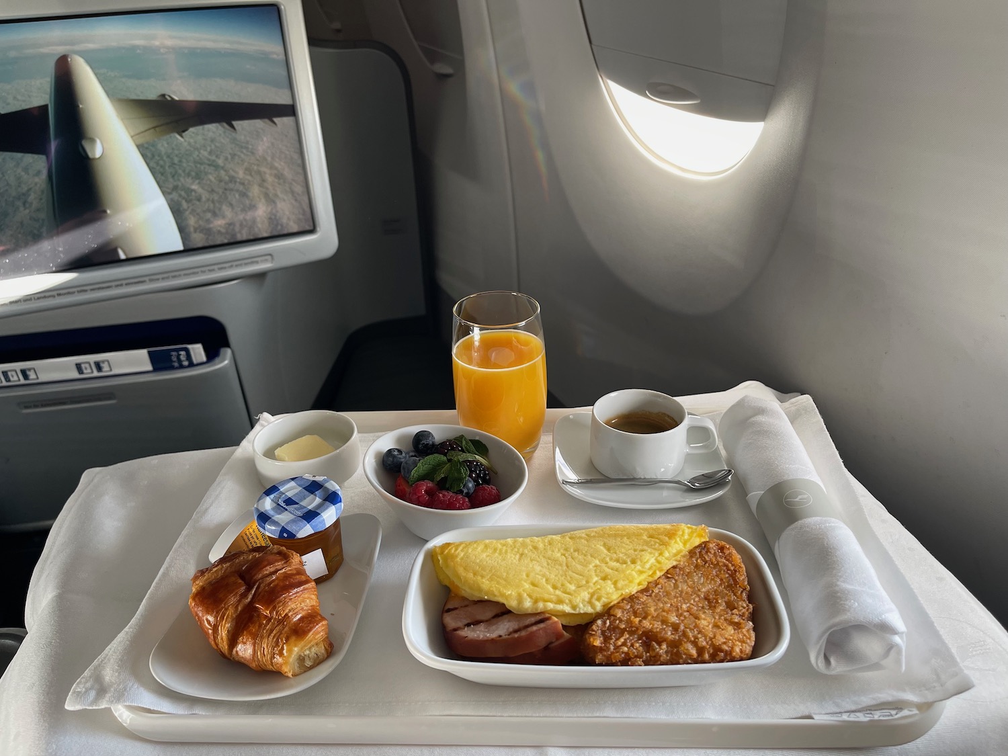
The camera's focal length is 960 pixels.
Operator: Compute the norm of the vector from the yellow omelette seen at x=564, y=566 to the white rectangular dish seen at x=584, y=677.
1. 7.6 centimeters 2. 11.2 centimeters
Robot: 1
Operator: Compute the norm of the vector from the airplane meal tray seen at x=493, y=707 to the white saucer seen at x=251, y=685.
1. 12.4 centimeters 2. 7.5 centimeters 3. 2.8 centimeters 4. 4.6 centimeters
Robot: 1
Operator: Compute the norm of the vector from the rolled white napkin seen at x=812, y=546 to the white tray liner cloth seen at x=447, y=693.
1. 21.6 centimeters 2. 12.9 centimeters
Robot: 1
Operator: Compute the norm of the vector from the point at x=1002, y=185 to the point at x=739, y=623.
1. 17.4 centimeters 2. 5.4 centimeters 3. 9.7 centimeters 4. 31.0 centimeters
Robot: 4
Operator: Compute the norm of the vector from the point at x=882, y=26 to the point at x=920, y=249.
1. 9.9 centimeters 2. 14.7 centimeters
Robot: 2
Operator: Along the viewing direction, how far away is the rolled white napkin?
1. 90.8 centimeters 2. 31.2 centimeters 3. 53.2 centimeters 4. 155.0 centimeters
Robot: 3
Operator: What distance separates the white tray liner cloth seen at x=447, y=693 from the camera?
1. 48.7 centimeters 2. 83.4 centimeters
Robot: 1
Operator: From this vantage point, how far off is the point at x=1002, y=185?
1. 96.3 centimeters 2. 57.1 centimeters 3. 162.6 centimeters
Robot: 2
